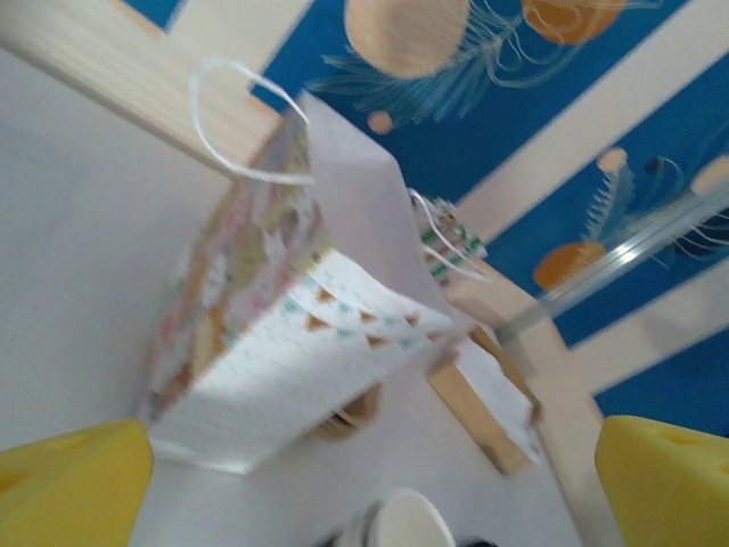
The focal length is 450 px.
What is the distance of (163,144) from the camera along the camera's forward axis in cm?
65.0

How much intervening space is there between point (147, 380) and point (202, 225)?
0.258 meters

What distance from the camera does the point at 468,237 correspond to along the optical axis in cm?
58.1

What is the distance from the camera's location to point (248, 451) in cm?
38.9

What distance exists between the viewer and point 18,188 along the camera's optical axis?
1.451 ft

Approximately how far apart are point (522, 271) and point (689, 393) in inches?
14.92

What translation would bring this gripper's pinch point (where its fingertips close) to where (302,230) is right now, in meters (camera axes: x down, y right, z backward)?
(-0.060, -0.040, -0.178)

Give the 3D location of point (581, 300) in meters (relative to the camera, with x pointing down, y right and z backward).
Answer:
(0.063, 0.500, -1.029)

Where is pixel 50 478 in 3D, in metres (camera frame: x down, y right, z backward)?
(0.031, -0.048, -0.067)

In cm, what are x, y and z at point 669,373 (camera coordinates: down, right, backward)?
(18.8, 57.1, -83.3)

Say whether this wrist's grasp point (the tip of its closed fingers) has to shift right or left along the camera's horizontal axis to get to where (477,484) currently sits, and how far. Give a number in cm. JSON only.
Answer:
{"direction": "right", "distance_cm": 16.9}

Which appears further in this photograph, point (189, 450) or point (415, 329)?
point (189, 450)

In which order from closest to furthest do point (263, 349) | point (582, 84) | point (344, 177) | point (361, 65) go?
point (263, 349) → point (344, 177) → point (361, 65) → point (582, 84)

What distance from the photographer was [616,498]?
88 mm

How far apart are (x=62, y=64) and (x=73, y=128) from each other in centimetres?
12.7

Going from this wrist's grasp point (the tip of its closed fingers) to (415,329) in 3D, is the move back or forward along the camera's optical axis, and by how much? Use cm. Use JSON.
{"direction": "forward", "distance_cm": 20.3}

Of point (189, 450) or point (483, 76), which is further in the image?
point (483, 76)

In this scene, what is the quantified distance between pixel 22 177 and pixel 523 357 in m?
1.010

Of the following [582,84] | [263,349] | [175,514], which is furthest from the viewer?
[582,84]

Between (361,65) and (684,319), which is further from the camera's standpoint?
(684,319)

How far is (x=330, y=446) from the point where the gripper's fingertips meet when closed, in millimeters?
461

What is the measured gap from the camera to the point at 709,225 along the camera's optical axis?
2.920 ft

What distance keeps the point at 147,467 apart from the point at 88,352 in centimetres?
35.9

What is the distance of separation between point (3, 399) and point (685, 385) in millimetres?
980

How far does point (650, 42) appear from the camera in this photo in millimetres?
683

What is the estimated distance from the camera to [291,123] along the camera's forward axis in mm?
361

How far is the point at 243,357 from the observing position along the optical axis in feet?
0.974
